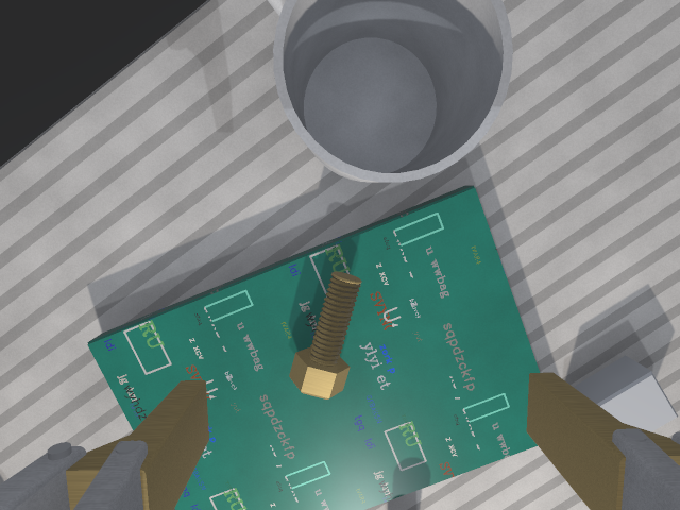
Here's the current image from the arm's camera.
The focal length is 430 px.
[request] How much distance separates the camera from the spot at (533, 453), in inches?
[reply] 10.4 in
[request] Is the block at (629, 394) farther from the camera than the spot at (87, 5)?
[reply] no
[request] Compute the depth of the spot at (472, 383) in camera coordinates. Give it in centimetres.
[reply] 23.8 cm
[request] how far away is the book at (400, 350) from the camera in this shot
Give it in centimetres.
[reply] 23.4 cm
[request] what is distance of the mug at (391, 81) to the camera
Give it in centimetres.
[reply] 22.3 cm
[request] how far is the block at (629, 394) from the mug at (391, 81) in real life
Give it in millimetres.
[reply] 208 mm
